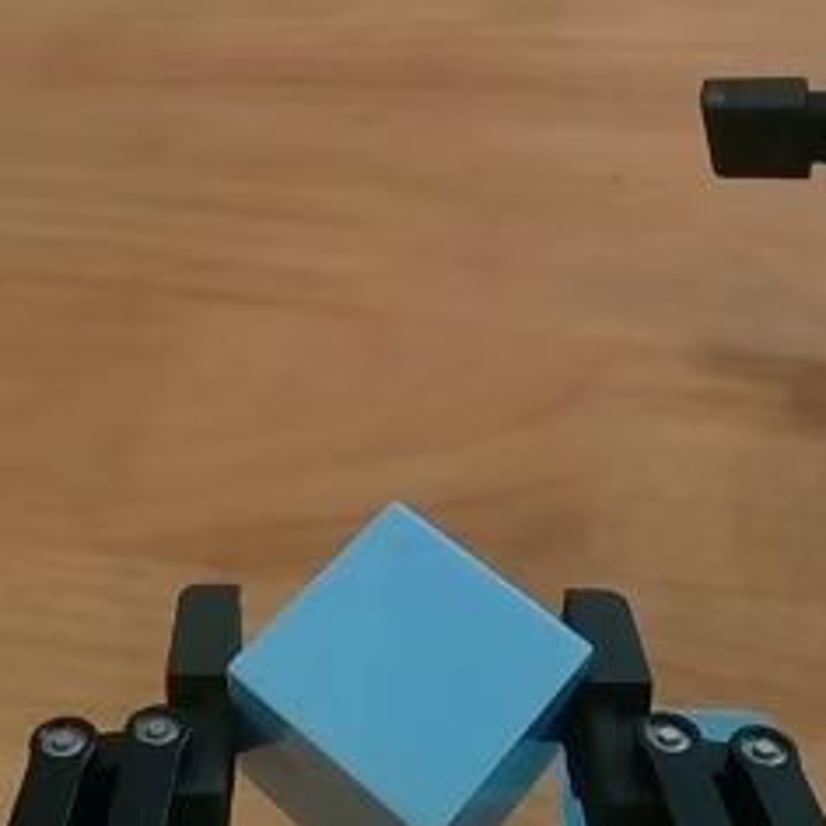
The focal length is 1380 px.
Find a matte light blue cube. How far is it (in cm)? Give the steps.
Position in the image: (397, 694)
Opposite edges: (302, 822), (501, 578)
Size in the image = √((501 − 302)² + (822 − 578)²) = 315 px
Real size ≈ 3.9 cm
Depth = focal length × real size / size in the image = 1380 × 3.9 / 315 = 17.1 cm
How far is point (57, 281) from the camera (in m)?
0.364
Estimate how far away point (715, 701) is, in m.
0.264
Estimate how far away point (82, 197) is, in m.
0.385
